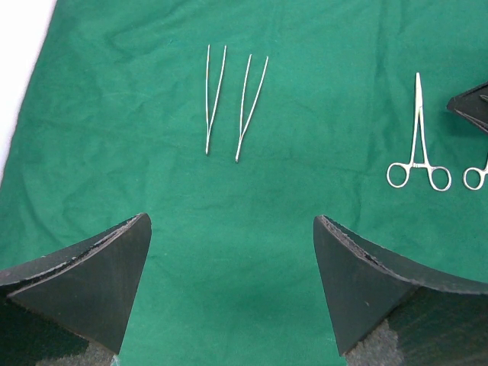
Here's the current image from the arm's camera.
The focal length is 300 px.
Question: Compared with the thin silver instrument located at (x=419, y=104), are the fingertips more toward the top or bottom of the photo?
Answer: Bottom.

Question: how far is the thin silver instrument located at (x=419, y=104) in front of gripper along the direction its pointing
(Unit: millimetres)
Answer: 214 mm.

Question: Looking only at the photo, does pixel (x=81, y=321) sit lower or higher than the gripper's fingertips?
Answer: Lower.

